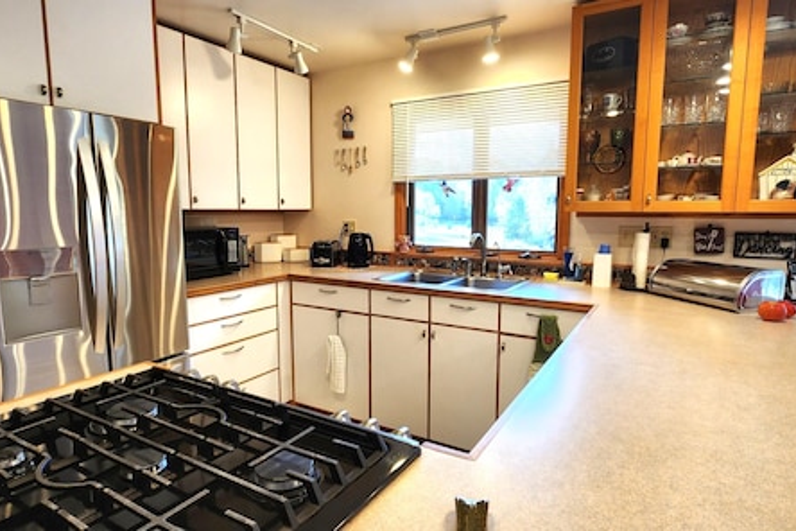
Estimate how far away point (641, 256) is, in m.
2.389
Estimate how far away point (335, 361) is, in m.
2.844
